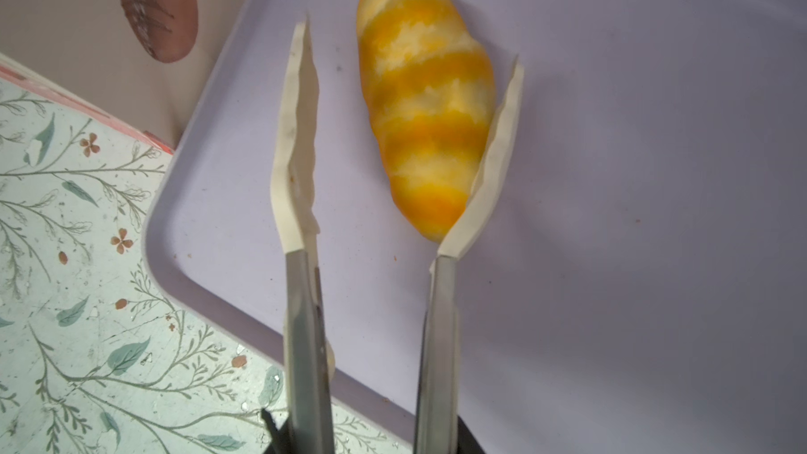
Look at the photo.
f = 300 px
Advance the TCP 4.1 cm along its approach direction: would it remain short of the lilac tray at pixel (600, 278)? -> yes
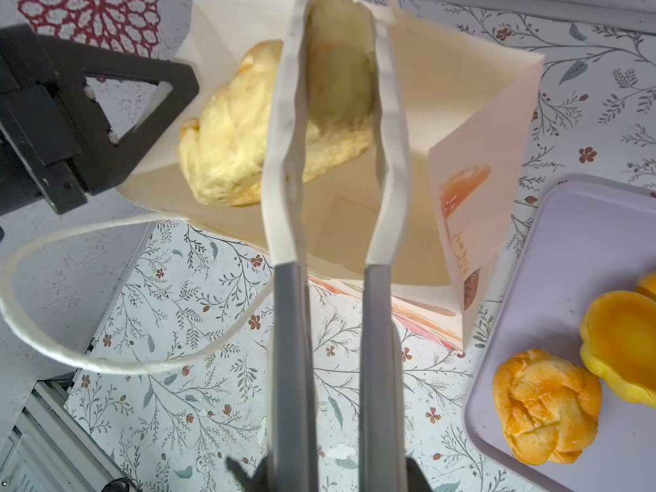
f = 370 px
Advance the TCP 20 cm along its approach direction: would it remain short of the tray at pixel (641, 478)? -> no
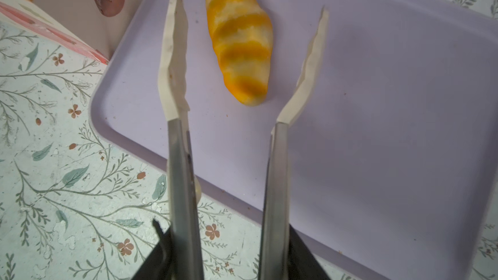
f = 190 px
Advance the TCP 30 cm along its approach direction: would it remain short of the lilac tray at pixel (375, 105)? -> no
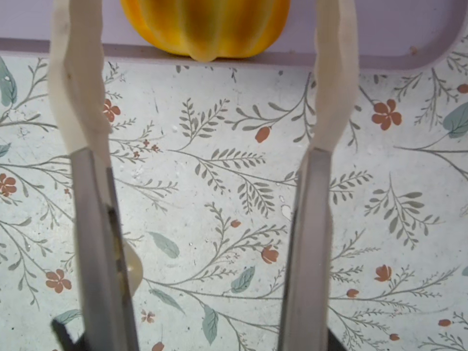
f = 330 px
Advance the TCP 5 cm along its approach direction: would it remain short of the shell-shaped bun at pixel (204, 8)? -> yes
